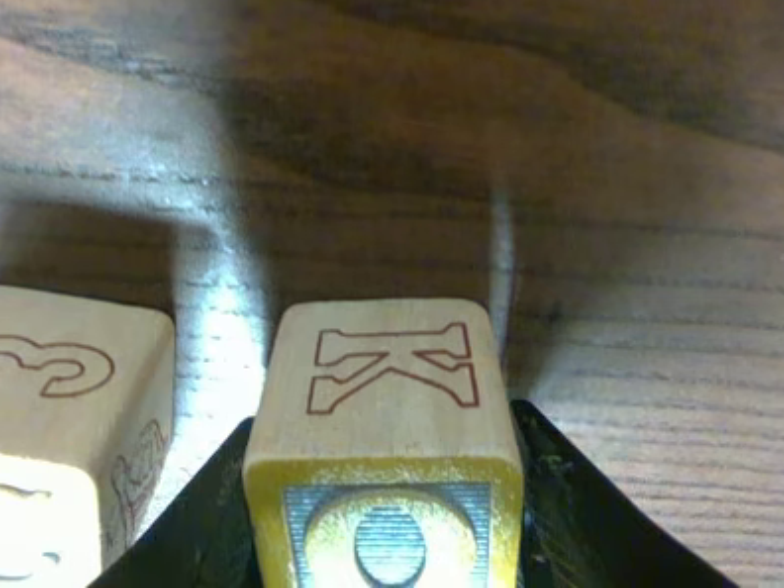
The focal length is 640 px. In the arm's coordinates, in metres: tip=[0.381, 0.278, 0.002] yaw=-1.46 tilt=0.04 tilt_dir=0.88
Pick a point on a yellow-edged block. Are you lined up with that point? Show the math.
Yellow-edged block: at (385, 468)
Where the gripper would land: (370, 464)
Offset right in the picture ≈ 0.003 m
Offset up in the picture ≈ 0.018 m
Picture right, in the arm's axes = (cos(yaw), sin(yaw)) = (cos(-1.46), sin(-1.46)) = (0.111, -0.994)
Picture up, in the arm's axes = (-sin(yaw), cos(yaw)) = (0.994, 0.111)
Move = offset right × picture right + offset up × picture up = 0.003 × (0.111, -0.994) + 0.018 × (0.994, 0.111) = (0.018, -0.001) m
New position = tip + move = (0.381, 0.278) + (0.018, -0.001) = (0.399, 0.277) m
Distance to move = √(0.018² + (-0.001)²) = 0.018 m
Lined up (within 0.02 m)? 0.018 < 0.02, so yes
